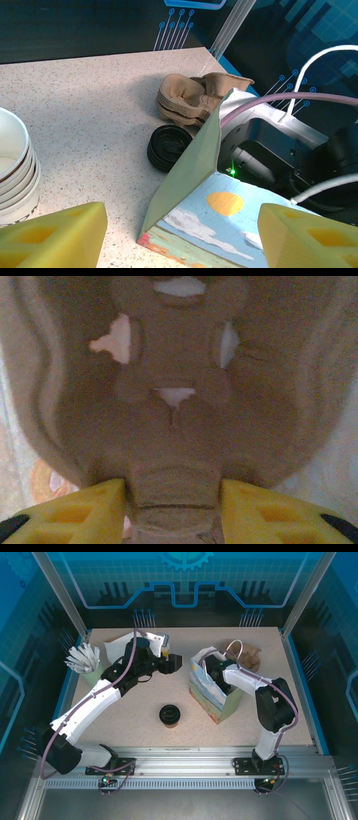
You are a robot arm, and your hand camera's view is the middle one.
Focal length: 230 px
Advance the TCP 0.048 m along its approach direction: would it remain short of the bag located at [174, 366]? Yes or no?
no

